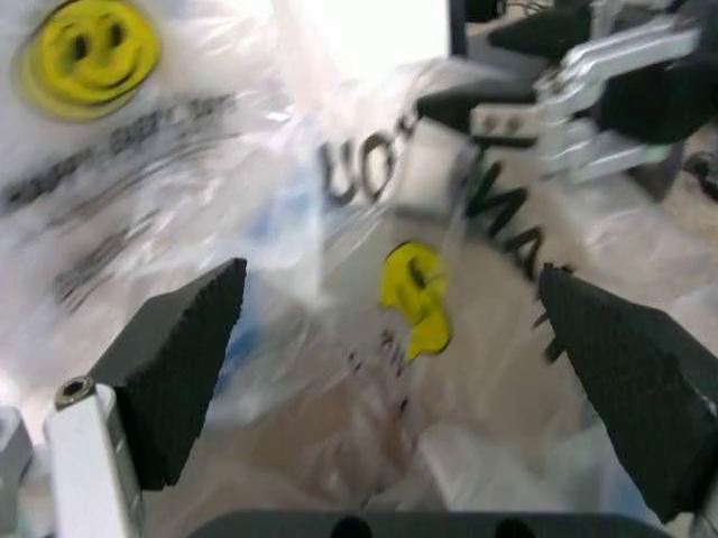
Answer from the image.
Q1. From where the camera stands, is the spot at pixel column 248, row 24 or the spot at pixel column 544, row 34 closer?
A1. the spot at pixel column 544, row 34

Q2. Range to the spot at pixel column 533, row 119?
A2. 5.9 inches

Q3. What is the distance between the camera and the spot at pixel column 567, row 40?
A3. 9.1 inches

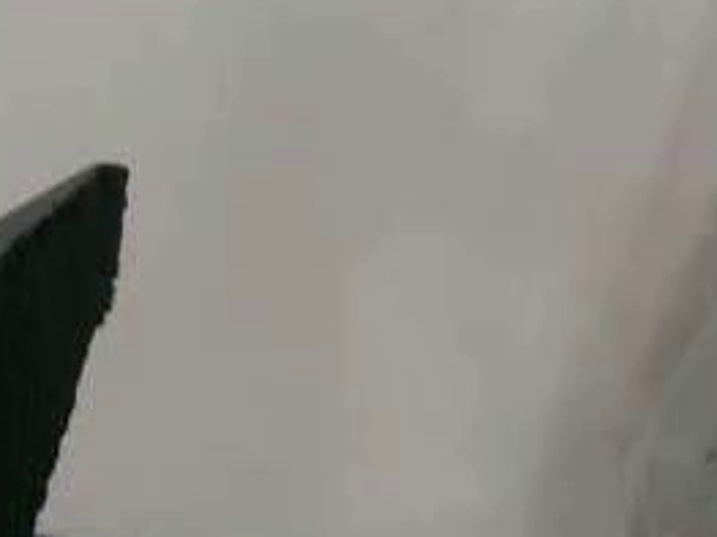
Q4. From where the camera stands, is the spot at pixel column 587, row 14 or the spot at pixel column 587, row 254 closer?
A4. the spot at pixel column 587, row 14

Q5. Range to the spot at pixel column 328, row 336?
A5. 17.7 inches

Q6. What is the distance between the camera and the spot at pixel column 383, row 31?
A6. 14.4 inches

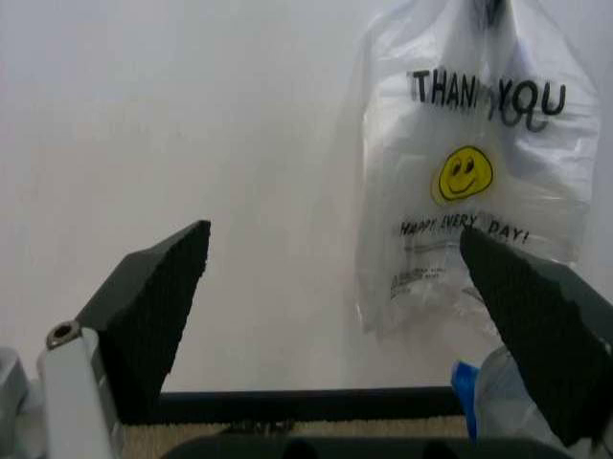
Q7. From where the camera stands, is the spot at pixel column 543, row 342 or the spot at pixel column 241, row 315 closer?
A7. the spot at pixel column 543, row 342

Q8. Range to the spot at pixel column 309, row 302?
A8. 20.5 inches

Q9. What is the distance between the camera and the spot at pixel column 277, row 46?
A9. 16.2 inches

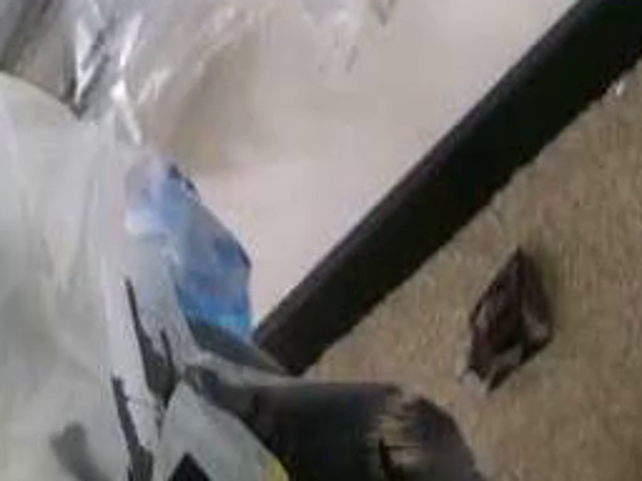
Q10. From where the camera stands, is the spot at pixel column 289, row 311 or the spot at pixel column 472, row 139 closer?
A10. the spot at pixel column 472, row 139

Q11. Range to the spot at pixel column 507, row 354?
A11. 18.5 inches

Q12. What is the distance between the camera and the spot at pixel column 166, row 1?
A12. 14.7 inches

